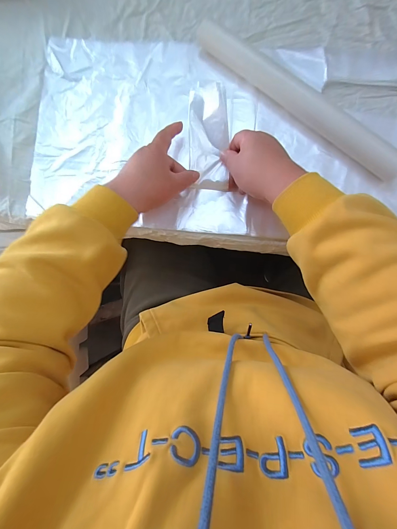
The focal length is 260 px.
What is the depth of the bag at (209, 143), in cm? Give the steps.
Endpoints: (209, 81), (210, 190)
Real size ≈ 15.5 cm
Size in the image = √((210 − 209)² + (190 − 81)²) = 109 px
Depth = focal length × real size / size in the image = 260 × 15.5 / 109 = 37.0 cm
